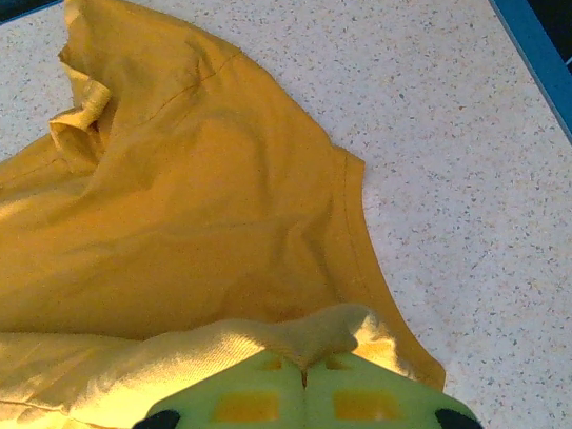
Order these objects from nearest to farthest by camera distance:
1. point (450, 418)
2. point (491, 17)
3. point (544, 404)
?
1. point (450, 418)
2. point (544, 404)
3. point (491, 17)

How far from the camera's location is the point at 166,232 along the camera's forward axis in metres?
0.346

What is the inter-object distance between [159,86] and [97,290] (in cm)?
18.1

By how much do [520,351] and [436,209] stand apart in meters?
0.125

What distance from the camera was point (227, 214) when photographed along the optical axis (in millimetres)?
346

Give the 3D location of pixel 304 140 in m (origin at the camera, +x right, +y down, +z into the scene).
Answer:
(0.016, -0.063, 0.351)

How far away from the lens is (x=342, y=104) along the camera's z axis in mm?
362

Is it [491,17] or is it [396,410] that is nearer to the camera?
[396,410]

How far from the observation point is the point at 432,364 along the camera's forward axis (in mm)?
307

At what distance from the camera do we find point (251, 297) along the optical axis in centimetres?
33.1

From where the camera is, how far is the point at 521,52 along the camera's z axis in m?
0.359

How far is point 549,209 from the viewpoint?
32.5 cm

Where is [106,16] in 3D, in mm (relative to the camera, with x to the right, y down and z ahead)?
(-168, -186, 388)

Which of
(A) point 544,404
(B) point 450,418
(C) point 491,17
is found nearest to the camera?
(B) point 450,418

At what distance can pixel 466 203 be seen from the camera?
33.3 centimetres

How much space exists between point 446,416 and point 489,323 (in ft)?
0.952

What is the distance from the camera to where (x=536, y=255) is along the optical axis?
319 mm

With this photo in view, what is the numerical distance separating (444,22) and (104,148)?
325mm

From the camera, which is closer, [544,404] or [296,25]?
[544,404]

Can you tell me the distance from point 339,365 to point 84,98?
0.360 metres

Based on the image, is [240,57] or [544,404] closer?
[544,404]

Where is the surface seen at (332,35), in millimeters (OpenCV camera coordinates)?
(43, -166, 378)

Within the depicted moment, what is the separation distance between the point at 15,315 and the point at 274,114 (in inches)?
10.74
